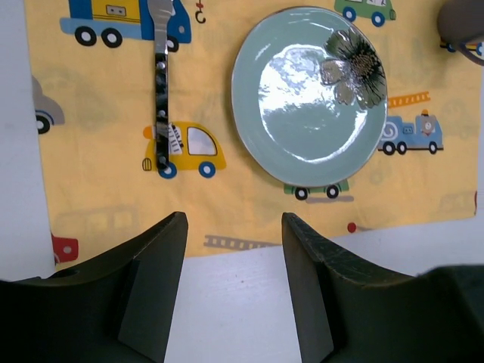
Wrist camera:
lateral correction for the placemat at column 107, row 192	left
the mug at column 459, row 20 offset left or right of the fingertips (cm; use signs: + is right)	27.8
the placemat at column 107, row 192 z distance from camera (cm)	29.3
fingertip-to-pale green plate at column 311, row 139 distance (cm)	22.6
forward reach from the gripper tips to the mug at column 459, row 20 (cm)	31.1
